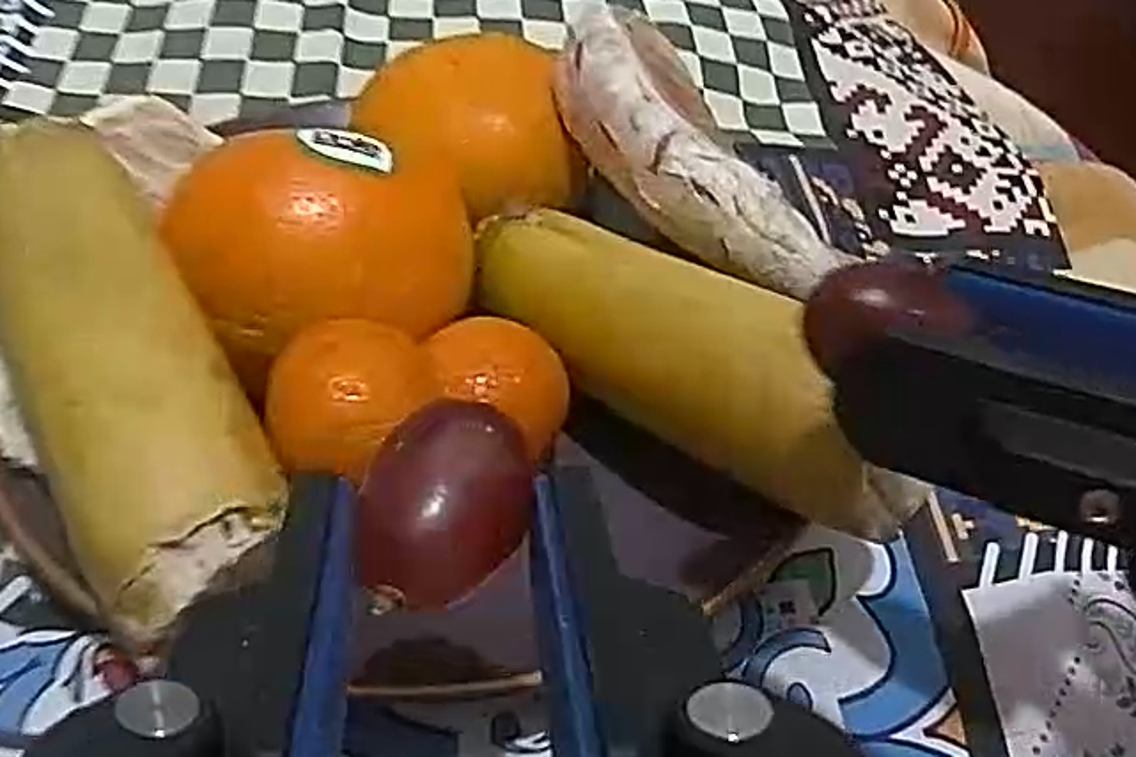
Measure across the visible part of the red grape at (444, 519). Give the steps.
Real span: about 2.4 cm
Endpoints: (441, 606), (450, 401)
Span in the image = sqrt((450 - 441)^2 + (606 - 401)^2) = 205 px
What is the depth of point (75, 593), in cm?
17.5
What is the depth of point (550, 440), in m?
0.205
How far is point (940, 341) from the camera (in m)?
0.119
